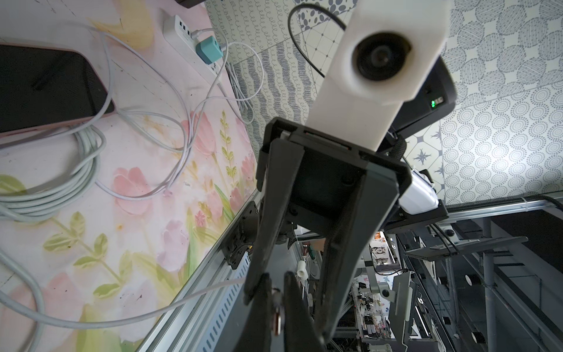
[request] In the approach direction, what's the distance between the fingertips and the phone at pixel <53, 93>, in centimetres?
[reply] 15.4 centimetres
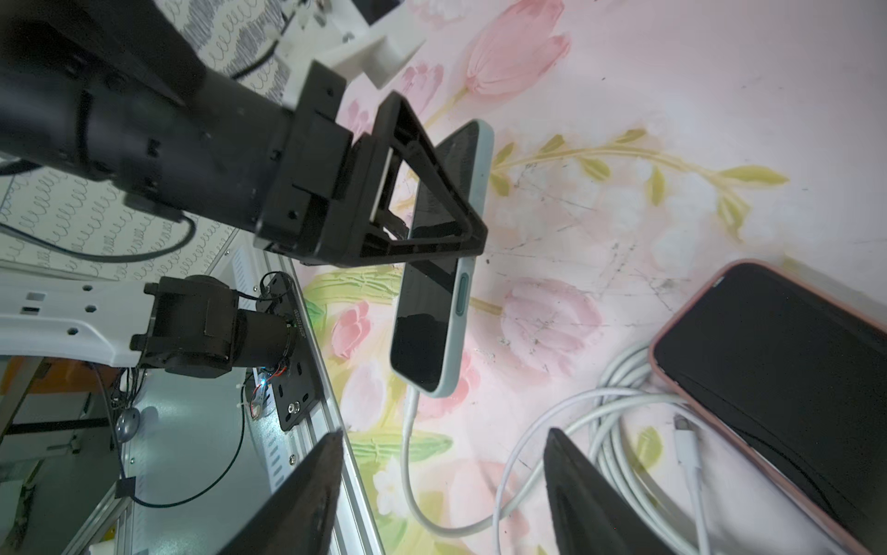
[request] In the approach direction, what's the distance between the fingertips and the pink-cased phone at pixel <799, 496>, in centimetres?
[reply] 1.7 centimetres
